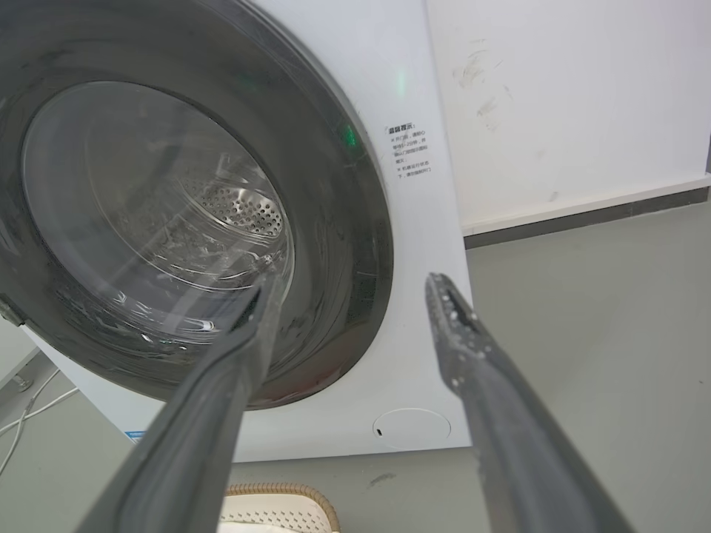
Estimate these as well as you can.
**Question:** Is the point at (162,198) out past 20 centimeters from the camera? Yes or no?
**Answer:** Yes

